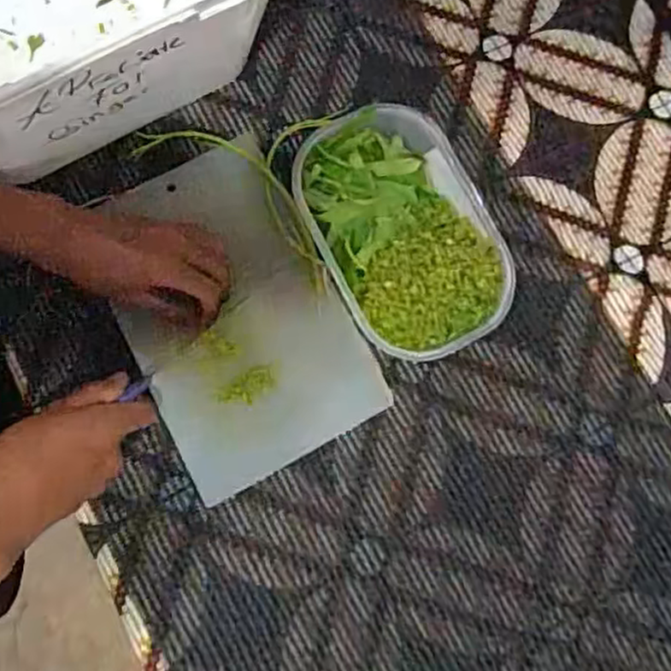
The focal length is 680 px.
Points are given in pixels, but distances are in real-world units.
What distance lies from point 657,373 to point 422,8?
0.37 meters

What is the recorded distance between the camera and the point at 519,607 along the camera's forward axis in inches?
24.37

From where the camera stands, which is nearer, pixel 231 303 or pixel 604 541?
pixel 231 303

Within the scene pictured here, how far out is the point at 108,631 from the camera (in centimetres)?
139.8

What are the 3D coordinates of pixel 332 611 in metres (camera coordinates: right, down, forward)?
(-0.010, 0.197, 0.584)

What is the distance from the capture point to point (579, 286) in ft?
2.06

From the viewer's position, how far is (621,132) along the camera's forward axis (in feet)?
2.09

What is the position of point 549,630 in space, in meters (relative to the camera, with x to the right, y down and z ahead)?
(0.151, 0.210, 0.624)

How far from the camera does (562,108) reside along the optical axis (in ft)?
2.06

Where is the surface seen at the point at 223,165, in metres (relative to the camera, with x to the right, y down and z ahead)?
(-0.093, -0.142, 0.544)

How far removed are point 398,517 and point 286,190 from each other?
27.0 centimetres

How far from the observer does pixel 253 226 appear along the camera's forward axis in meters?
0.55

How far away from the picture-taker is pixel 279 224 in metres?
0.55

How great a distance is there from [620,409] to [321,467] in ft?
0.82

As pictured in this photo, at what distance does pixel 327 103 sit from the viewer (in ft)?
1.89

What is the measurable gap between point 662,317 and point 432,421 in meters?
0.22

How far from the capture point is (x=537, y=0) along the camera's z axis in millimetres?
622

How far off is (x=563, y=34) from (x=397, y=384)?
0.35m

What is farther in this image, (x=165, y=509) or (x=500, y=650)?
(x=500, y=650)

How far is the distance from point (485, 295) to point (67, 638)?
3.953ft
